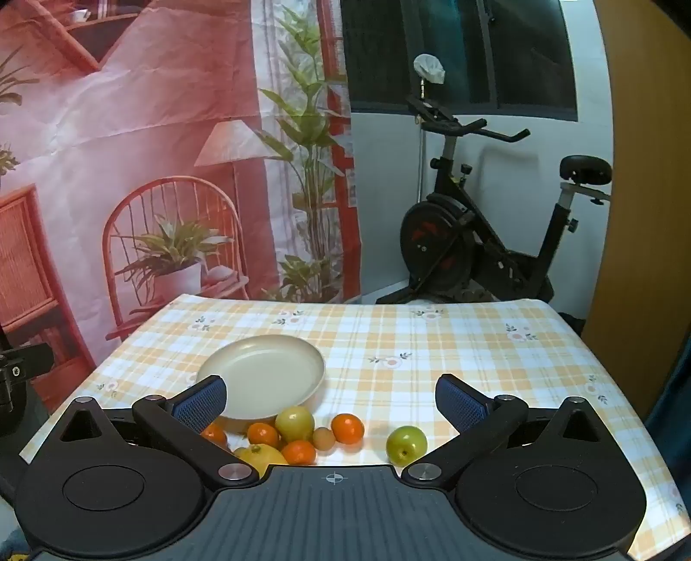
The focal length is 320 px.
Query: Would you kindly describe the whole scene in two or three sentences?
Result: A table covered with a yellow and white checked cloth holds a pale plate and a group of round fruits, with a black gripper in the foreground. Behind it on the left hangs a printed backdrop showing a reddish room with a chair and plants. On the right, an exercise bike stands near a dark window and a light wall.
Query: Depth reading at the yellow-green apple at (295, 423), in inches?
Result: 13.7
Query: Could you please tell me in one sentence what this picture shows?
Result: A black robot gripper faces a table with a checked tablecloth, an empty plate and some assorted fruit.
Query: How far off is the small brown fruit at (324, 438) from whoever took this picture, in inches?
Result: 13.5
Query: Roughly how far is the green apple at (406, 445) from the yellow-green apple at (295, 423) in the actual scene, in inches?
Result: 5.0
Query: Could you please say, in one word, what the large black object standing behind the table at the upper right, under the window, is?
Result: Bike
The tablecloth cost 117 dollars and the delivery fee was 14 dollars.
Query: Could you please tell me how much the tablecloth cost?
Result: 117 dollars
